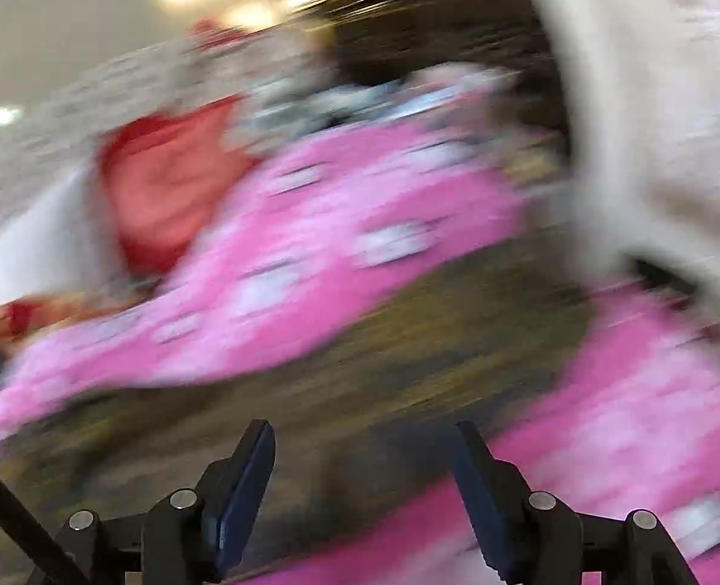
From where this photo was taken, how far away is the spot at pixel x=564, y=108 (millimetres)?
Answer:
462 mm
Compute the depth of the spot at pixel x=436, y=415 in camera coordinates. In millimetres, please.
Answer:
184 mm
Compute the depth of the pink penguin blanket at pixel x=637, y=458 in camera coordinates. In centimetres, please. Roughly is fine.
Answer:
13 cm
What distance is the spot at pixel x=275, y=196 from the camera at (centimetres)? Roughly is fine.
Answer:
34 cm
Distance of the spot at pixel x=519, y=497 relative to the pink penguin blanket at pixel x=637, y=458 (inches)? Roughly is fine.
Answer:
5 in
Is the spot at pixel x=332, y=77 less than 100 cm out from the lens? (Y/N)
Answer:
Y
